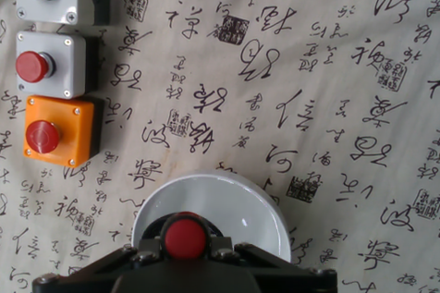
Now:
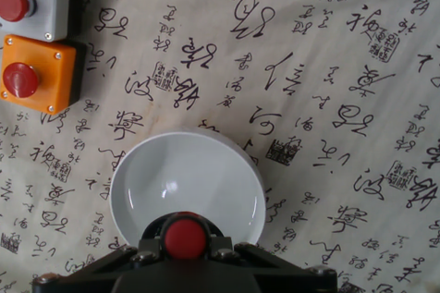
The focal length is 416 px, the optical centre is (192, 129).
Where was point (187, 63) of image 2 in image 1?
[199, 108]
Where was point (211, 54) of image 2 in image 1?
[222, 97]
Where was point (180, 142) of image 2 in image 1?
[199, 186]
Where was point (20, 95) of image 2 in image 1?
[43, 151]
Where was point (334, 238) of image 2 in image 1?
[367, 275]
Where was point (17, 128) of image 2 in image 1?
[41, 185]
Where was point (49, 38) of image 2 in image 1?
[68, 95]
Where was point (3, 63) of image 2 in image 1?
[26, 122]
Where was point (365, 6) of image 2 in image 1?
[368, 40]
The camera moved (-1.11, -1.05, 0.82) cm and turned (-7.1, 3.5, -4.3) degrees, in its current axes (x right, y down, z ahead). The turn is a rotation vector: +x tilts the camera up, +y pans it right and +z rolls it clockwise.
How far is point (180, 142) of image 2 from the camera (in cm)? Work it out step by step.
Same point in image 1: (199, 186)
Lens distortion: small
With the camera's turn undone = (199, 186) rotated by (7.1, -3.5, 4.3) degrees = (171, 134)
Parallax in x = 171 - 180 = -9 px, too small to triangulate
Depth ~ 51.1 cm
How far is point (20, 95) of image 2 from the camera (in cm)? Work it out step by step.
Same point in image 1: (43, 151)
Lens distortion: small
With the camera's turn undone = (43, 151) rotated by (7.1, -3.5, 4.3) degrees = (14, 87)
Parallax in y = 87 - 95 = -8 px, too small to triangulate
Depth ~ 47.0 cm
